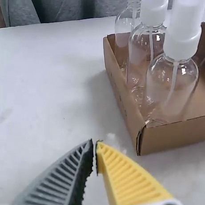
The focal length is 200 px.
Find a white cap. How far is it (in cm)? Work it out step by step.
Pixel: (182, 31)
Endpoints: (168, 26), (201, 32)
Size in the image = √((201 − 168)² + (32 − 26)²) = 34 px
Actual size ≈ 2.2 cm
Distance = focal length × actual size ÷ size in the image = 200 × 2.2 ÷ 34 = 12.9 cm
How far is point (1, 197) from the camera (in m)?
0.196
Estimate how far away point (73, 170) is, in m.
0.099
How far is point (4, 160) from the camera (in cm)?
22.4
